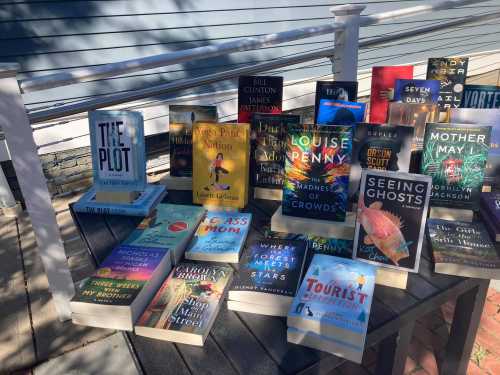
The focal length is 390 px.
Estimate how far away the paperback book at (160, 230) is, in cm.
156.2
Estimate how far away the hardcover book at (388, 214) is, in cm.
125.2
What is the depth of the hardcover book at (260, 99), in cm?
204.5
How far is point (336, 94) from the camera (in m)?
1.91
